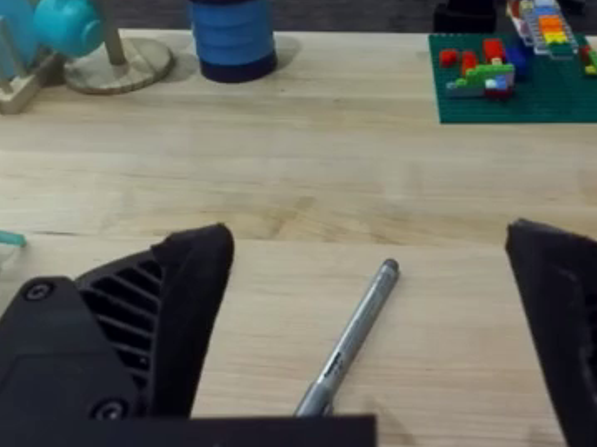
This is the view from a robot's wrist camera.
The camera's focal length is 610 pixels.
[request] From this vantage point, how far off is pixel (333, 171)?
A: 0.307 meters
B: 0.459 meters
[reply] B
[request] Can you measure pixel (404, 309) to pixel (47, 251)?
A: 0.238 meters
B: 1.125 meters
C: 0.517 meters
[reply] A
[request] How far does pixel (404, 309) lie from the point of view of this shot?
A: 0.357 meters
B: 0.518 meters
C: 0.246 meters
D: 0.169 meters
[reply] A
[request] How much distance separates the camera from pixel (389, 294)?
A: 0.101 meters
B: 0.366 meters
C: 0.192 meters
D: 0.053 meters
[reply] B
[request] Give the depth of pixel (308, 225) relative to the camera.
A: 0.418 meters
B: 1.885 meters
C: 4.003 meters
D: 0.887 meters
[reply] A
[request] Compute the depth of pixel (439, 246) in camera coordinates.
A: 0.391 meters
B: 0.178 meters
[reply] A
[request] If I'm looking through this camera, how far away is pixel (47, 251)?
A: 0.688 meters
B: 0.422 meters
[reply] B
[request] So how far away from us is pixel (193, 223) in this picture?
A: 0.430 meters
B: 0.106 meters
C: 0.053 meters
D: 0.214 meters
[reply] A
